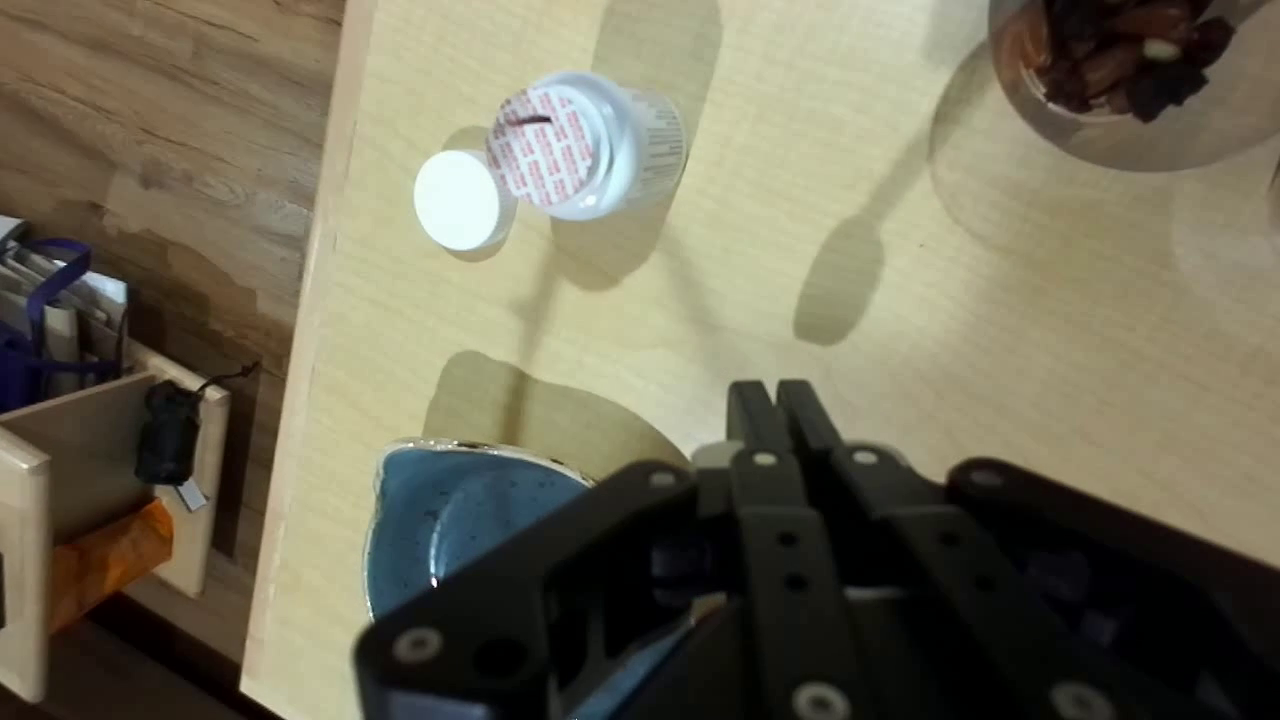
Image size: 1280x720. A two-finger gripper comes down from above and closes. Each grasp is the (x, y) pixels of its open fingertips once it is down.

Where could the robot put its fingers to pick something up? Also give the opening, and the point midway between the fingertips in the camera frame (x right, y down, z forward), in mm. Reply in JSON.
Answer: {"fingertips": [[585, 40], [589, 246]], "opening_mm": 69, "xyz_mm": [-20, -75, 256]}

